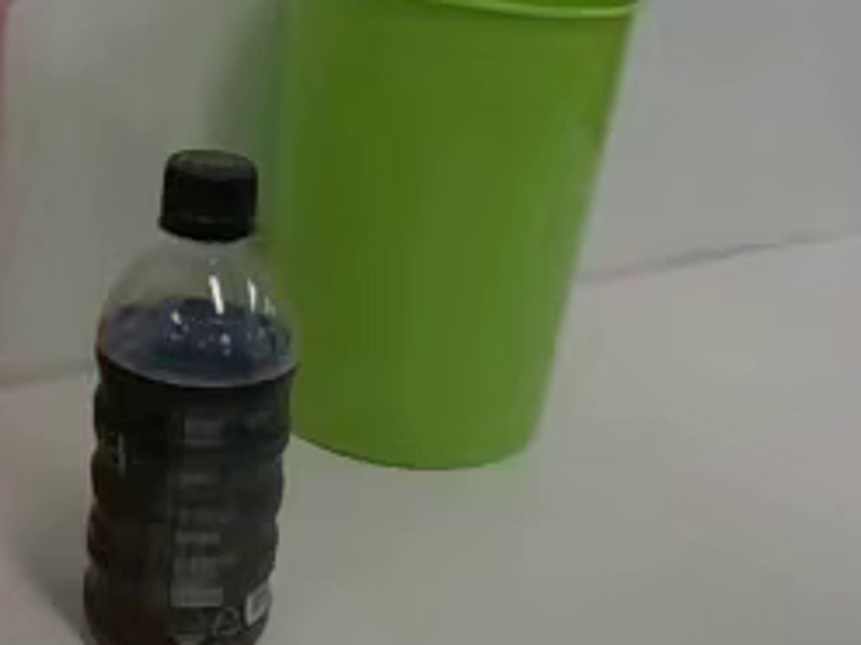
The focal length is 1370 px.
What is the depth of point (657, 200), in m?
0.897
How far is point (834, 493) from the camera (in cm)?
67.7
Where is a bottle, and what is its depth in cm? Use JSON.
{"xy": [193, 367], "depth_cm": 44.0}
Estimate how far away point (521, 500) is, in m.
0.640
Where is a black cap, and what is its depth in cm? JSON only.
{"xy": [214, 196], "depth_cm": 43.2}
